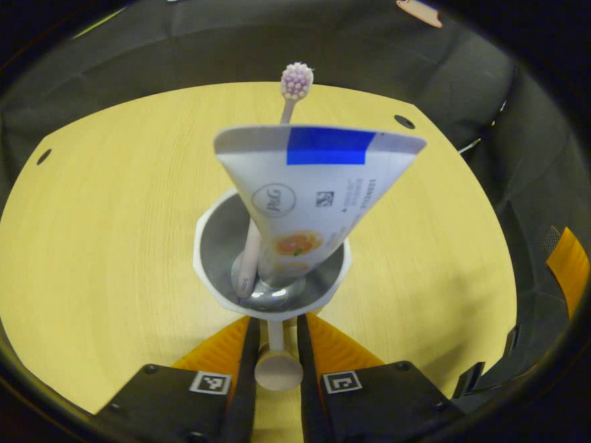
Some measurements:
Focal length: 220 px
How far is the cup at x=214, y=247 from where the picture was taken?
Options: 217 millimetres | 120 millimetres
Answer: 120 millimetres
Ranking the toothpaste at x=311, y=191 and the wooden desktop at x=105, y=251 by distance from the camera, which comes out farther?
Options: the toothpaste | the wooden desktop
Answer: the wooden desktop
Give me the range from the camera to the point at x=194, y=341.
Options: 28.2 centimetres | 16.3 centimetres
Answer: 16.3 centimetres
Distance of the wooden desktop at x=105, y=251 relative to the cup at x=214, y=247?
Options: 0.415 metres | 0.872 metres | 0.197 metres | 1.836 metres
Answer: 0.197 metres
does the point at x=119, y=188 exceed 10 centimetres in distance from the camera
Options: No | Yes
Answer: Yes
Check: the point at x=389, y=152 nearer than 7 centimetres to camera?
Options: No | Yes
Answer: Yes
